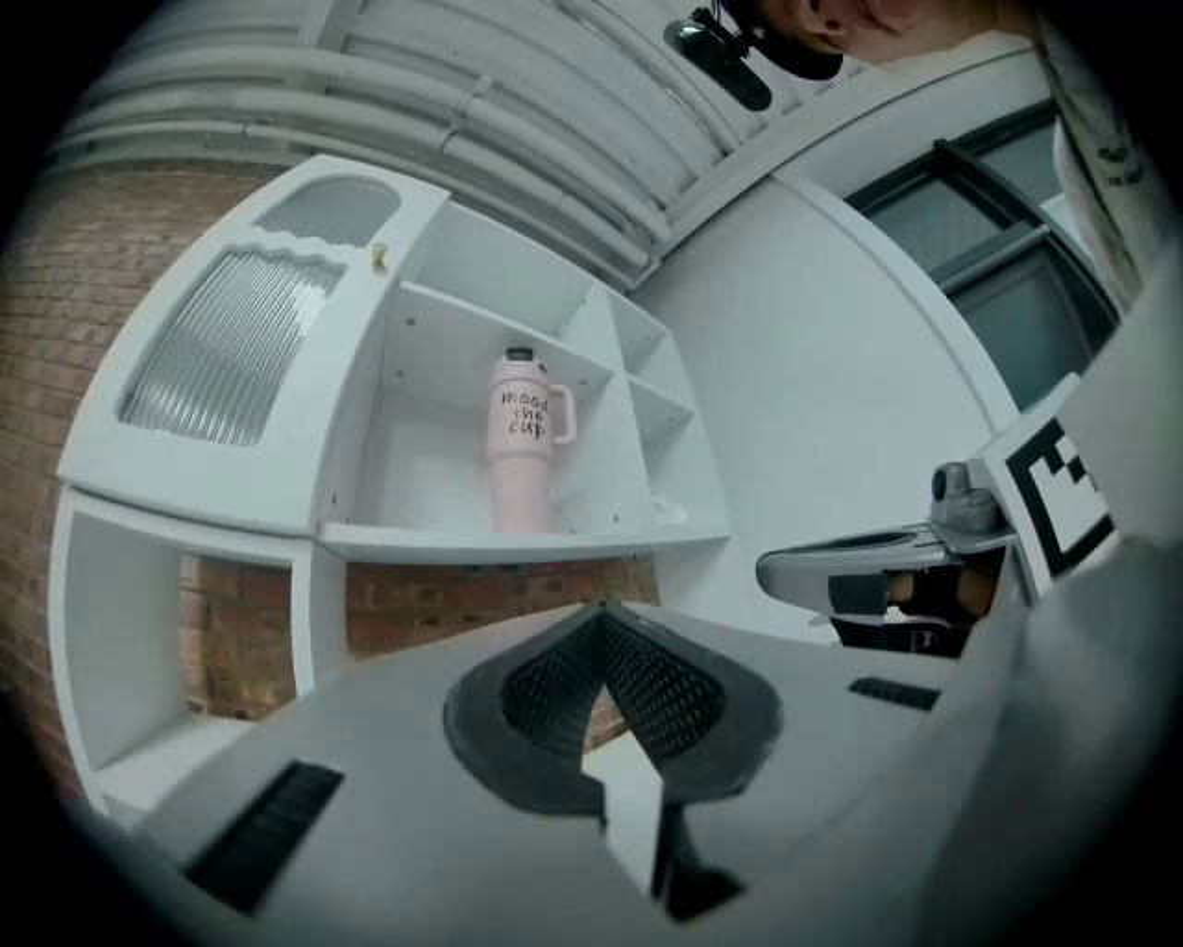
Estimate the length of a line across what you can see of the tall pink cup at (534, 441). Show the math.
True span ≈ 11.1 cm
Edge pixels: (487, 441), (568, 441)
Span in the image = 568 − 487 = 81 px
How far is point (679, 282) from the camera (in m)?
1.202
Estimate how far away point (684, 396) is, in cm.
71.5
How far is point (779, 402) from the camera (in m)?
0.804
